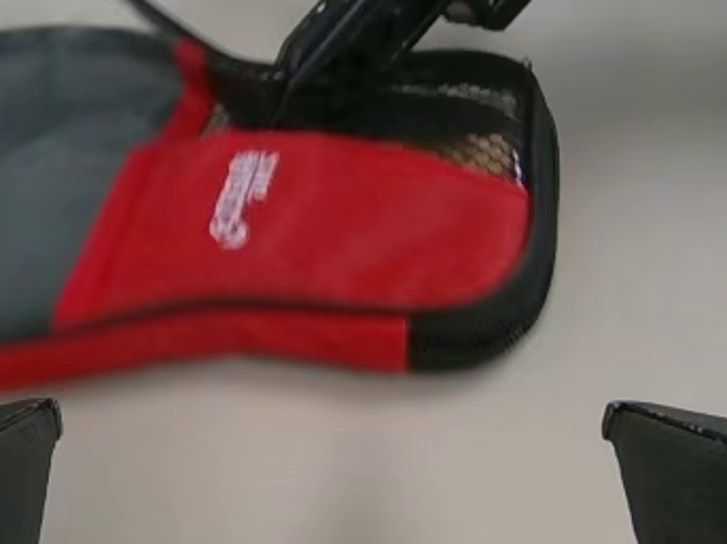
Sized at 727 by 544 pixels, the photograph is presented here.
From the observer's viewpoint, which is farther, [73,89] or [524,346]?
[73,89]

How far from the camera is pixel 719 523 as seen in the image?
82 mm

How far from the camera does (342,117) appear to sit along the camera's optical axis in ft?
0.94

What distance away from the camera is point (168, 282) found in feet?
0.76

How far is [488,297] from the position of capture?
8.81 inches

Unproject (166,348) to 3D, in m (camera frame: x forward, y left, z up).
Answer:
(0.219, 0.052, -0.020)

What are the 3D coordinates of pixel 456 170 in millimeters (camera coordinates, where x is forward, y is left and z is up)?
(259, -27, 29)

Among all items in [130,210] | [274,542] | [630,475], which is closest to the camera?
[630,475]

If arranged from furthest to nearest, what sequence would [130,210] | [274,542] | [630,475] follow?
[130,210], [274,542], [630,475]

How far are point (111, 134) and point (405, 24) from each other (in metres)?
0.11

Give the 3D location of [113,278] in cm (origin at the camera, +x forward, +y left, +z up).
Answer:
(23.5, 7.1, -0.2)

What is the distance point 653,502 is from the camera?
9.6cm

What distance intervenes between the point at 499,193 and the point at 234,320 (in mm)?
86

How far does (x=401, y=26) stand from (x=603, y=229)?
0.09m

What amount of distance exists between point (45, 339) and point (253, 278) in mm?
58

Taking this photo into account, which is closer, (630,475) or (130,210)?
(630,475)

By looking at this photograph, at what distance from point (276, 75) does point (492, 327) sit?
0.12 metres

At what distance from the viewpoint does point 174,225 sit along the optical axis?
247 mm

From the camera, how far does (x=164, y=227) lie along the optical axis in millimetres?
246

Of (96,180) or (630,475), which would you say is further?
(96,180)

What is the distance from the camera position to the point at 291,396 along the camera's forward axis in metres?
0.21

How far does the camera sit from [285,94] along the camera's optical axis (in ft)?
0.93

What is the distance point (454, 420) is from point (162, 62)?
0.19 m
